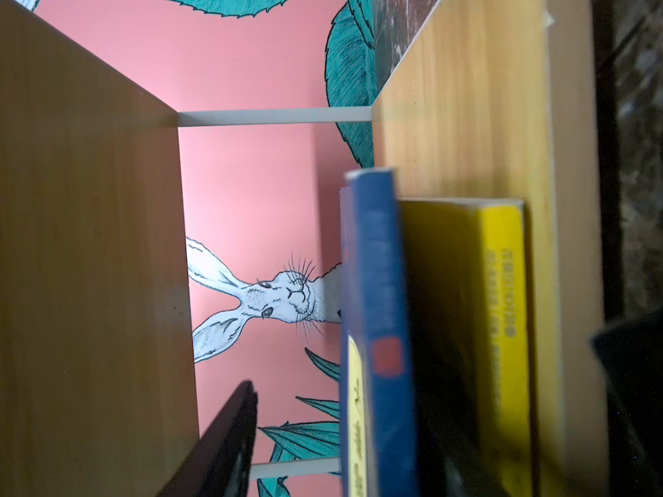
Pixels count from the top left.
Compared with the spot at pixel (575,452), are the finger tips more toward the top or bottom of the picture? top
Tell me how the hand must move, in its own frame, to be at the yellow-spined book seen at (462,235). right by 3.7 centimeters, up by 4.3 centimeters, forward by 1.4 centimeters
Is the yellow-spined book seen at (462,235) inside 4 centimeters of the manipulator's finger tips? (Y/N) N
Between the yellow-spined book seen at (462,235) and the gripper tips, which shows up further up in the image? the yellow-spined book seen at (462,235)
